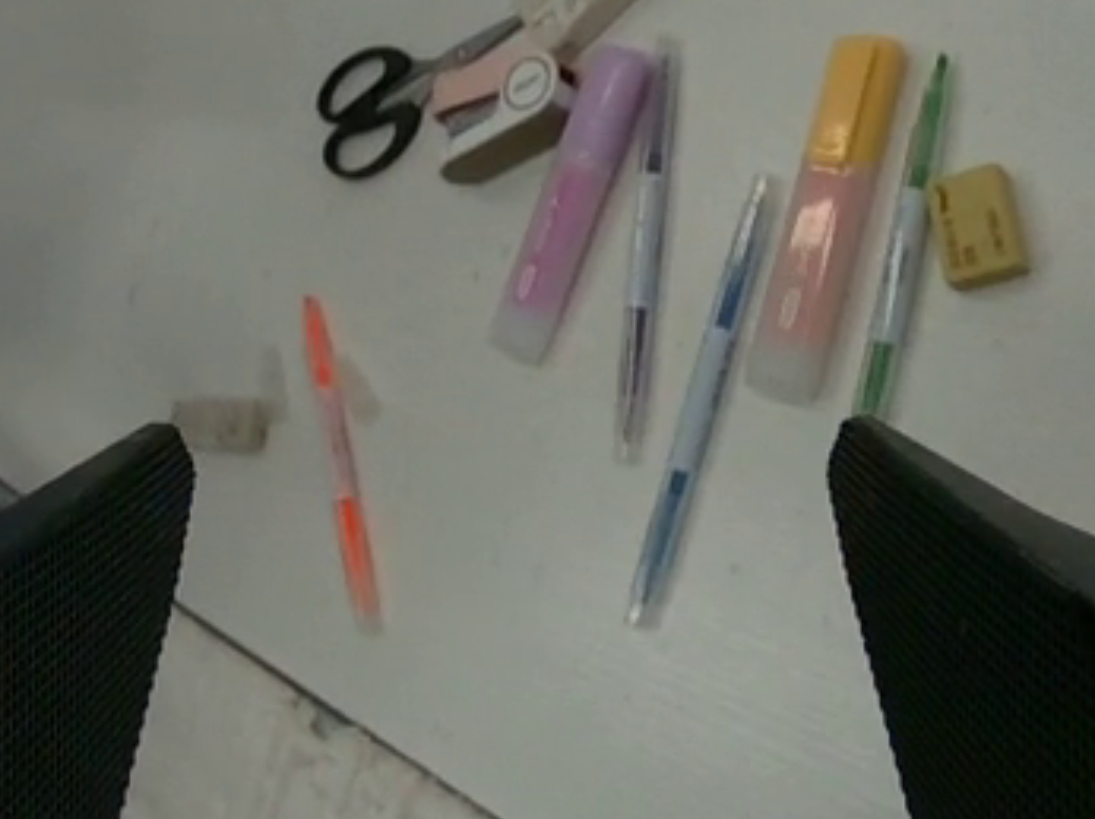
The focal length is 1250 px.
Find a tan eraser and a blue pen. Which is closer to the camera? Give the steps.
Tan eraser: pixel (979, 235), depth ≈ 35.7 cm
Blue pen: pixel (738, 276), depth ≈ 41.1 cm
Depths: 35.7 < 41.1
Closer to the camera: tan eraser
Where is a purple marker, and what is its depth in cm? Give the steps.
Position in the image: (593, 150)
Edge pixels: (517, 359), (626, 49)
Apparent size = √((626 − 517)² + (359 − 49)²) = 329 px
Real size ≈ 11.9 cm
Depth = focal length × real size / apparent size = 1250 × 11.9 / 329 = 45.2 cm
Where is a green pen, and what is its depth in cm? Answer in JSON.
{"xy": [909, 229], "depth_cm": 37.7}
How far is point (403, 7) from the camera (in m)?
0.55
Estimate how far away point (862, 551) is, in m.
0.13
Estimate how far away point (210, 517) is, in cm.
54.1
